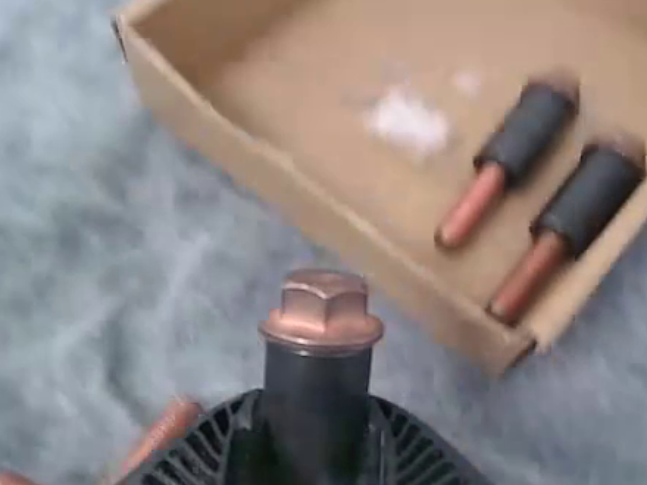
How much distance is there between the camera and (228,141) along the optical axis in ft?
0.66

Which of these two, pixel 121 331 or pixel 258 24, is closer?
pixel 121 331

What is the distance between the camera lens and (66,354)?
192mm

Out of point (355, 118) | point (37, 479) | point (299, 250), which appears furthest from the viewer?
point (355, 118)

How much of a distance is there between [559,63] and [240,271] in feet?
0.48

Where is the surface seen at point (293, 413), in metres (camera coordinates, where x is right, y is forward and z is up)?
(-0.005, 0.110, -0.029)

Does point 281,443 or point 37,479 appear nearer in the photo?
point 281,443

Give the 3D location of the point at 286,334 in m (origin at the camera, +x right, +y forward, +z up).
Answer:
(-0.006, 0.109, -0.015)

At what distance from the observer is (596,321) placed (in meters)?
0.19

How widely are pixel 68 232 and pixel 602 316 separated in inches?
6.46

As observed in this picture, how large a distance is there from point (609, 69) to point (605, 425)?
139 millimetres

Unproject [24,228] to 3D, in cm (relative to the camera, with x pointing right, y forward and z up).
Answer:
(-9.3, 21.2, 0.4)

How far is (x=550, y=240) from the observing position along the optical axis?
0.660ft

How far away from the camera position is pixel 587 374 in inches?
7.23

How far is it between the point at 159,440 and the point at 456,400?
0.08m

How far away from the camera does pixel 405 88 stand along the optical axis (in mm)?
248

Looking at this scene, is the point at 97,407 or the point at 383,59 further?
the point at 383,59

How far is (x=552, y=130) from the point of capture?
0.22 meters

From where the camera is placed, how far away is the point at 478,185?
21.4 centimetres

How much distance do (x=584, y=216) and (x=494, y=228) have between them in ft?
0.09

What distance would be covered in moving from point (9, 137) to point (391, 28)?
145 millimetres

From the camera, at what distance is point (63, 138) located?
0.745 ft

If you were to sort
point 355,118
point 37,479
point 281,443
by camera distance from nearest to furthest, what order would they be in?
point 281,443
point 37,479
point 355,118
